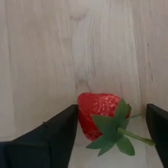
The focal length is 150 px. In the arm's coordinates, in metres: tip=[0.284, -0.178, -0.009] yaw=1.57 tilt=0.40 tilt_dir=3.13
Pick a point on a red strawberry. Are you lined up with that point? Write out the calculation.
Red strawberry: pixel (99, 112)
Spot straight below the gripper: (111, 110)
Gap right in the image ~ -0.009 m
Gap up in the image ~ 0.002 m
Image right, in the arm's axes = (cos(yaw), sin(yaw)) = (cos(1.57), sin(1.57)) = (0.001, 1.000)
Image up, in the arm's axes = (-sin(yaw), cos(yaw)) = (-1.000, 0.001)
Move = gap right * image right + gap up * image up = -0.009 * (0.001, 1.000) + 0.002 * (-1.000, 0.001) = (-0.002, -0.009) m
New position = tip + move = (0.284, -0.178) + (-0.002, -0.009) = (0.282, -0.187) m
Distance to move = sqrt((-0.002)**2 + (-0.009)**2) = 0.009 m
Lined up (within 0.02 m)? 0.009 < 0.02, so yes
